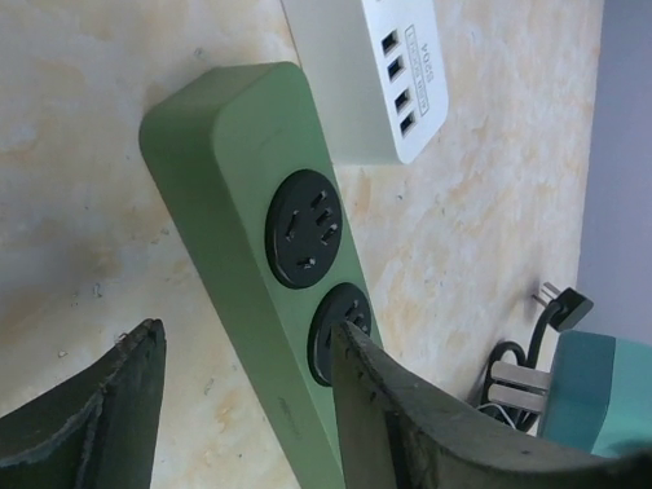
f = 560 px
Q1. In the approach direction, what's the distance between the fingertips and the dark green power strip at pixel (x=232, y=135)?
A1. 3.7 cm

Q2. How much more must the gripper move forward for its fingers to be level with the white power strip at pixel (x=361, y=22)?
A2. 9.5 cm

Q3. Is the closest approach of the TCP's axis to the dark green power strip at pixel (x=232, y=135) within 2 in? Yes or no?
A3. yes

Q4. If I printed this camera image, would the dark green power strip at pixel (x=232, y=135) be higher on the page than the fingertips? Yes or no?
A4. yes

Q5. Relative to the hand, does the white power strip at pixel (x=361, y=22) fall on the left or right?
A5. right

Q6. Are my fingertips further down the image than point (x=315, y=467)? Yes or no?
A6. no

